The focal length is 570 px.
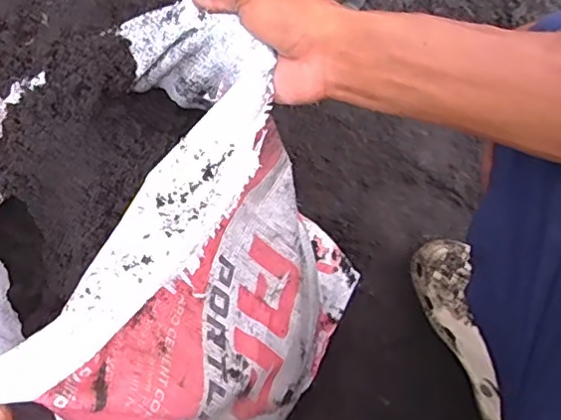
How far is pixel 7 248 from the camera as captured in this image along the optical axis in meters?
0.526

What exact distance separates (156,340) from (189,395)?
4.7 cm

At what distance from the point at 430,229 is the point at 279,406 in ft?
1.156

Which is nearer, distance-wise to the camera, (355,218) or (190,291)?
(190,291)

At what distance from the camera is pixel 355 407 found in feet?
2.475

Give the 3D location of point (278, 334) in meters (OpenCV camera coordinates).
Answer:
(-0.007, 0.109, 0.530)

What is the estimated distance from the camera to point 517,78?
368 millimetres

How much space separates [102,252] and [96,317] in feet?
0.159

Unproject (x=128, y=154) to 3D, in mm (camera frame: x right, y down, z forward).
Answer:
(-137, -49, 491)

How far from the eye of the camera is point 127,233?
1.210ft

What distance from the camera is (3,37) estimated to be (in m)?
0.648

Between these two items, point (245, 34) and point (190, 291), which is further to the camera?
point (190, 291)

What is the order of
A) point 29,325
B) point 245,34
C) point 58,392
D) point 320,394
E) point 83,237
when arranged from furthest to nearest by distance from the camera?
point 320,394 → point 29,325 → point 83,237 → point 245,34 → point 58,392

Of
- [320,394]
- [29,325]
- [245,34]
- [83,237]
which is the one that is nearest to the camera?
[245,34]

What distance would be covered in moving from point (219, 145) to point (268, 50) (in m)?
0.074

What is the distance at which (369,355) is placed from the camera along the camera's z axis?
0.768 m

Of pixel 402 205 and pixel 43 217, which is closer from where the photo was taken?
pixel 43 217

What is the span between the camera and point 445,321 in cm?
76.3

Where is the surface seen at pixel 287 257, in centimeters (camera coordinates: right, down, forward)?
(0.2, 4.2, 53.9)

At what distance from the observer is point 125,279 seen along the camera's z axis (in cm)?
33.7

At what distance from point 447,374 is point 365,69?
516 mm

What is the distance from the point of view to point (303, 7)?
35.5 centimetres

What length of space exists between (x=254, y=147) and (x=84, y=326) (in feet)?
0.526
